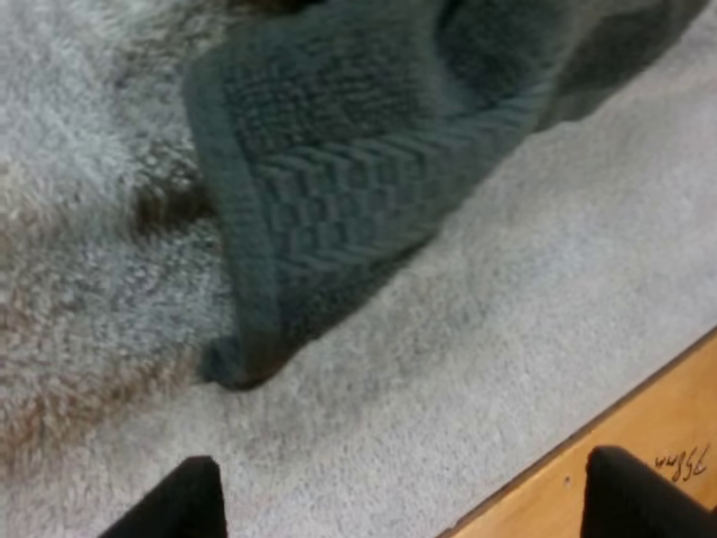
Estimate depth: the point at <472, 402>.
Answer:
about 23.2 centimeters
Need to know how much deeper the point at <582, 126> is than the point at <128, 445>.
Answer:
about 8.5 centimeters
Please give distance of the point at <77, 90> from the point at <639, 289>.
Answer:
about 23.7 centimeters
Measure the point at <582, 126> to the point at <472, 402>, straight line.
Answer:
about 10.3 centimeters
